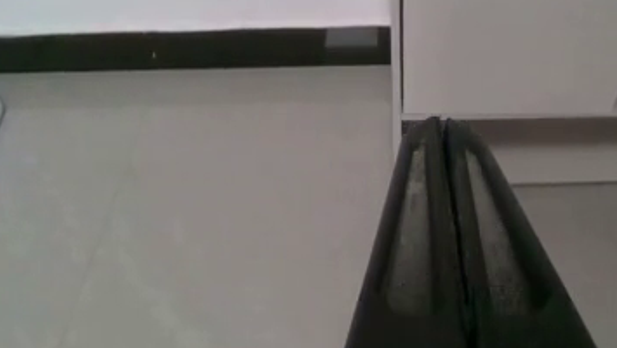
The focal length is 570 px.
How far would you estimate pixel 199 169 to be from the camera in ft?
2.90

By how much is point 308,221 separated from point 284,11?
35.2cm

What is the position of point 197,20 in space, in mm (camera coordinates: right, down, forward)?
(-180, -250, 954)

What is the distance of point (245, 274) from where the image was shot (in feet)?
2.53

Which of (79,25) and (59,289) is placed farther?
(79,25)

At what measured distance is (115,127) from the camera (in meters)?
0.95

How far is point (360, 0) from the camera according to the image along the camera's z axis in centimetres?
89.8

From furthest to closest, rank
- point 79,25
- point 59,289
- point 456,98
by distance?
point 79,25 → point 59,289 → point 456,98

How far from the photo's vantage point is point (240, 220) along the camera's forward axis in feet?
2.70

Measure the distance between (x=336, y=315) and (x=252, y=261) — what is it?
13.8 cm

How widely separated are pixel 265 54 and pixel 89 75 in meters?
0.30

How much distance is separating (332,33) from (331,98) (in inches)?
4.25

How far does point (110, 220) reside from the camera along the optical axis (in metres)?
0.85

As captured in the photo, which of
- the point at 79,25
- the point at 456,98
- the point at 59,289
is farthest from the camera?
the point at 79,25

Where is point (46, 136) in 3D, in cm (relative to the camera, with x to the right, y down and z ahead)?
(-41.0, -6.0, 96.0)

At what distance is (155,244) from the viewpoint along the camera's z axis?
32.13 inches

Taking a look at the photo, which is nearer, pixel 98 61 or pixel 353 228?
pixel 353 228

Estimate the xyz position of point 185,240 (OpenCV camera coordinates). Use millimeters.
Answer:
(-168, 92, 814)

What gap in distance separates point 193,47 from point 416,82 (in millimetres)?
472

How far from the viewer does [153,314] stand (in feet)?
2.47

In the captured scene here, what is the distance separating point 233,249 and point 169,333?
0.432 ft

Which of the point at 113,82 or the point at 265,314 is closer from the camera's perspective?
the point at 265,314

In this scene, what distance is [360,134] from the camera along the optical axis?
88.8 cm
